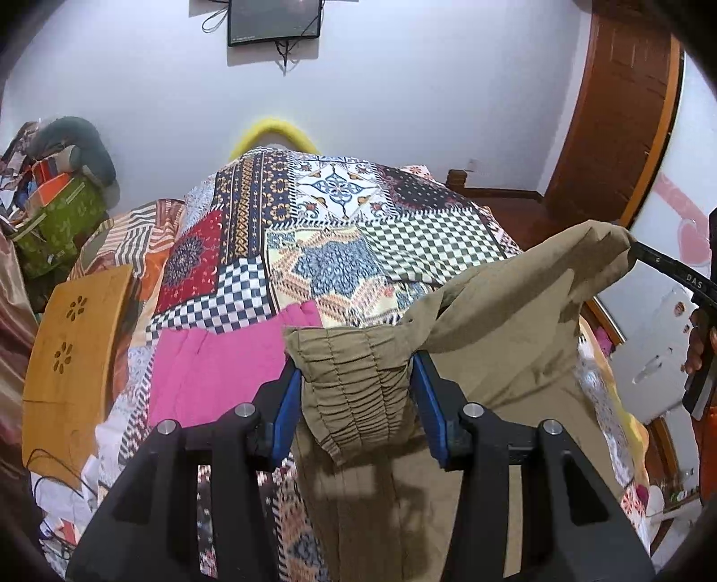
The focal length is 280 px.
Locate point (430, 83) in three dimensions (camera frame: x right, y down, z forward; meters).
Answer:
(0.379, -1.092, 1.128)

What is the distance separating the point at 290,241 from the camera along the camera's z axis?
1.513 ft

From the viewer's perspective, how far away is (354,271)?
39.4cm

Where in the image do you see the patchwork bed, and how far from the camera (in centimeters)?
(313,250), 42.5 centimeters

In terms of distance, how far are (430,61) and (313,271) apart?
1378mm

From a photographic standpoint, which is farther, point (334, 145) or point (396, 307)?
point (334, 145)

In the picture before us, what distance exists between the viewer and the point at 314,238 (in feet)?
1.571

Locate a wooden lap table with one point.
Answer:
(67,358)

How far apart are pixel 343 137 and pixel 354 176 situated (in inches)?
33.56

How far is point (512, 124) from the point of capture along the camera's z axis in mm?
1420

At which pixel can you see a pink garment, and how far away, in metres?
[215,363], 0.323 metres

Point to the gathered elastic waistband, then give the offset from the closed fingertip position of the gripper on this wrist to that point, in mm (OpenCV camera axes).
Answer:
(358, 381), offset (0, 6, -15)

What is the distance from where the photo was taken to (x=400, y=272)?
398 millimetres

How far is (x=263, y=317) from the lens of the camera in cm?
39.4

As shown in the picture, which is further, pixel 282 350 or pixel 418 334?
pixel 282 350

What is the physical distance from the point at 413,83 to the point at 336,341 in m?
1.506

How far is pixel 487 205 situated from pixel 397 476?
1.953 meters

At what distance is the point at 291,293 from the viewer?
1.303 ft

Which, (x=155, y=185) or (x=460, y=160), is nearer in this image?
(x=155, y=185)

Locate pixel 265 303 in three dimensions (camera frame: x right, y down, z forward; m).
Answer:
(-0.138, 0.023, 0.394)

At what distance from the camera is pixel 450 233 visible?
50.9cm
